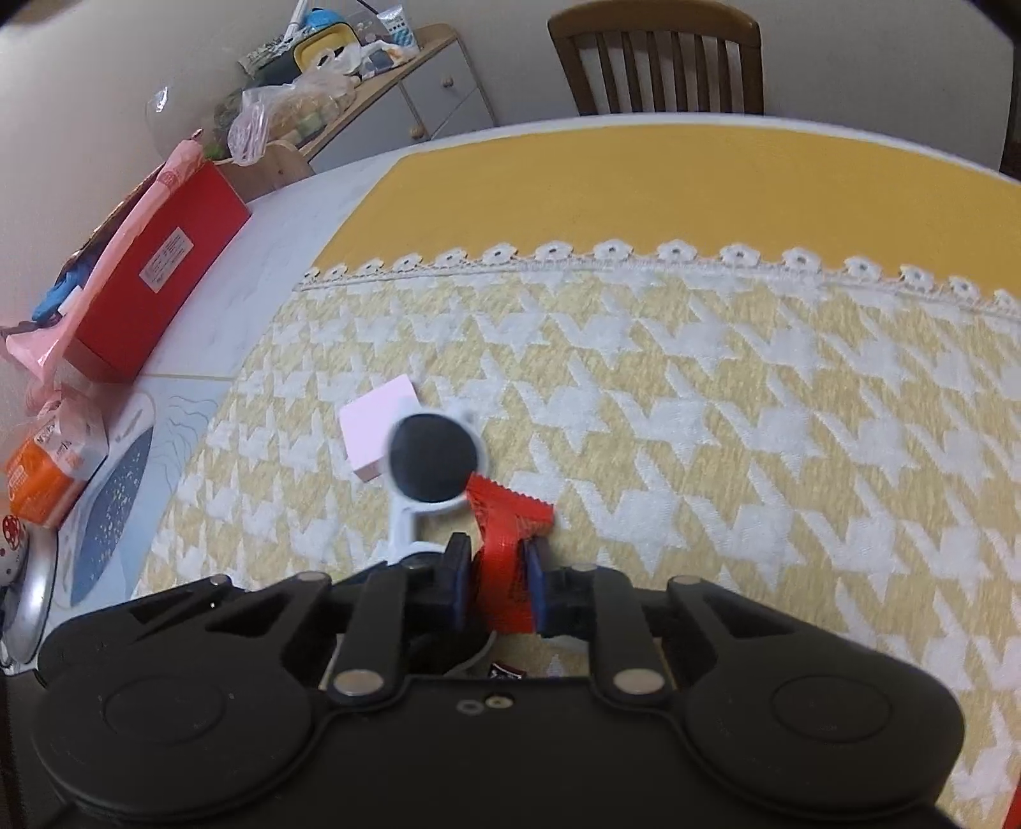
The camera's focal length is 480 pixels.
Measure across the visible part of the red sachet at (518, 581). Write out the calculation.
Real size ≈ 4.4 cm
Edge pixels: (508, 489), (525, 633)
Size in the image = sqrt((525 - 508)^2 + (633 - 489)^2) = 145 px
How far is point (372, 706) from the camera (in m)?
0.052
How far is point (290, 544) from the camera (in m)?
0.219
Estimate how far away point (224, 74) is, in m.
0.578
